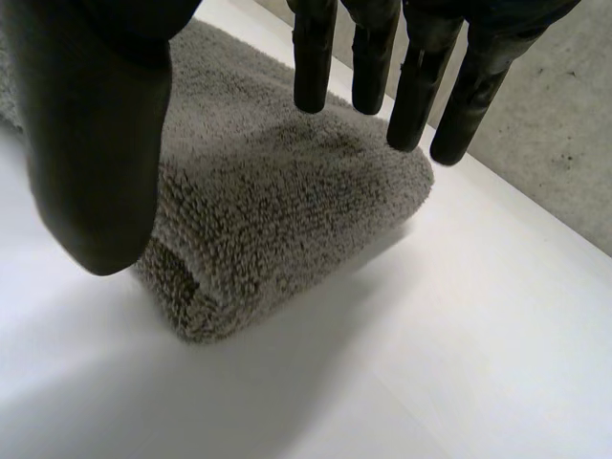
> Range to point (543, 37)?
Point (543, 37) sits about 531 mm away.
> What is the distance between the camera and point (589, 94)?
Roughly 513 mm.
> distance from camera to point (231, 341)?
About 197 mm from the camera.
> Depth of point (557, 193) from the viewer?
Close to 559 mm.
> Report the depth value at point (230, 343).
Point (230, 343) sits about 196 mm away.
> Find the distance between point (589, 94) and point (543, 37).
I get 103 mm.
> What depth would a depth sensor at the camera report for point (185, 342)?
Close to 187 mm.
